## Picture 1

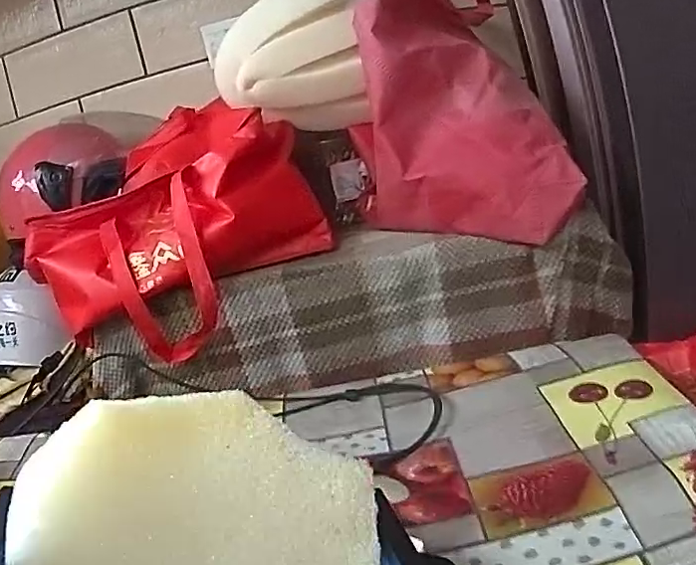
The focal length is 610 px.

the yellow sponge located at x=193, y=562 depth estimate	8.4 cm
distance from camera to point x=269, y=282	75.8 cm
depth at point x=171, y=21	98.6 cm
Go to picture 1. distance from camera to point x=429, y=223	75.1 cm
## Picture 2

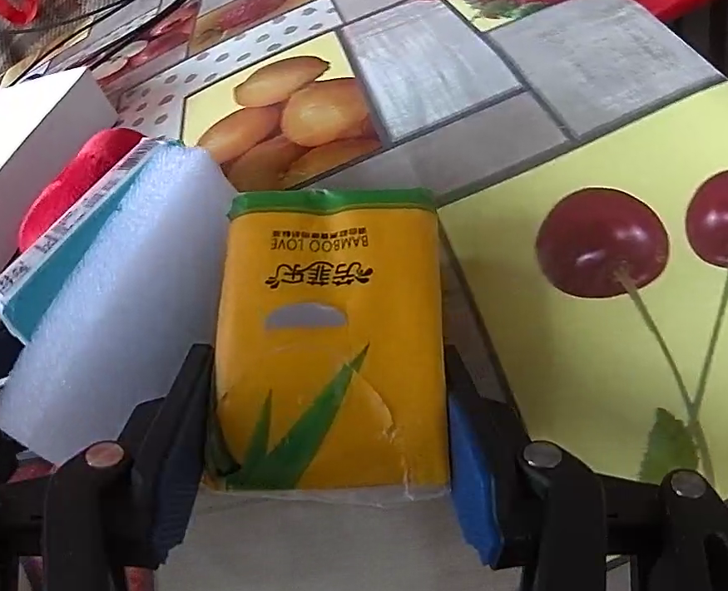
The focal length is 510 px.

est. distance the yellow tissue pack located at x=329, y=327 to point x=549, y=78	13.6 cm
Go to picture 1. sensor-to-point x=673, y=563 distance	32.2 cm
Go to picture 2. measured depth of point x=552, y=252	13.7 cm
